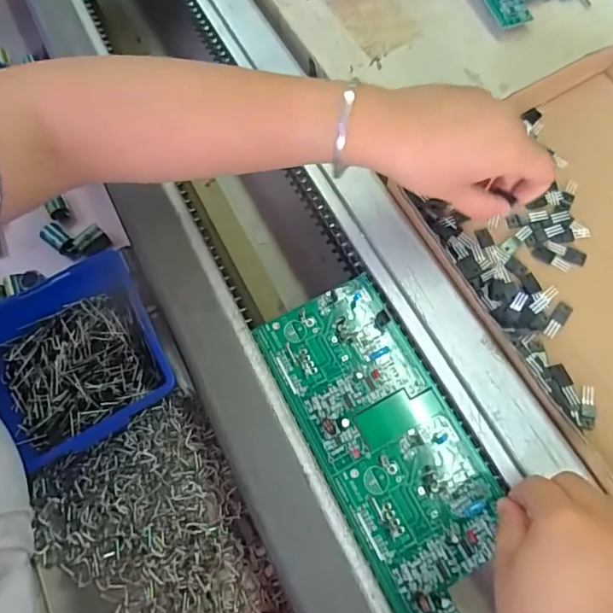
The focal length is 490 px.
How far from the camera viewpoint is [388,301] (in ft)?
1.195

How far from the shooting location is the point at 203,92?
0.870 feet

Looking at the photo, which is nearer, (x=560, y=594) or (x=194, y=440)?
(x=560, y=594)

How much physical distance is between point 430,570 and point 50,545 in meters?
0.256

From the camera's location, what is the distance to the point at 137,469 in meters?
0.360

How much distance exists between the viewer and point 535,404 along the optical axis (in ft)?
1.106

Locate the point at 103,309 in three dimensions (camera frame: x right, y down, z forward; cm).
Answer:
(-16.0, 0.1, 37.7)

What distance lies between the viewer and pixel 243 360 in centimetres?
33.9

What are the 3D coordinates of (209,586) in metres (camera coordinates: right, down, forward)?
(-0.066, 0.185, 0.346)

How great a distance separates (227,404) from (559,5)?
0.471 meters

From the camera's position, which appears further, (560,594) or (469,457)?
(469,457)

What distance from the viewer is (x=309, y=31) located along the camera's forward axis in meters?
0.456

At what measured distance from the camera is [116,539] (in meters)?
0.352

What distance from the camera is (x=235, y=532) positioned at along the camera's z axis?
35.6cm

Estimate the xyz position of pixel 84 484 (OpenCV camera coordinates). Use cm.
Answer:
(-15.9, 12.5, 35.7)

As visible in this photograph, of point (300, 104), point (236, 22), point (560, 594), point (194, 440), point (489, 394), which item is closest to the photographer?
point (560, 594)

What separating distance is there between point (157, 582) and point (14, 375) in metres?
0.178

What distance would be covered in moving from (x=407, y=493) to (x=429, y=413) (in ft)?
0.173

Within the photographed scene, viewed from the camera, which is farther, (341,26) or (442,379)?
(341,26)

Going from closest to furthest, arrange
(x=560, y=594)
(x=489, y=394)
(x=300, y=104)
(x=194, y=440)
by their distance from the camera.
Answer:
(x=560, y=594) → (x=300, y=104) → (x=489, y=394) → (x=194, y=440)

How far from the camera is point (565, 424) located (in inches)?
13.07

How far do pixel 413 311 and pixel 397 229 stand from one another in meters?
0.065

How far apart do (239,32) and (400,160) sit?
0.904ft
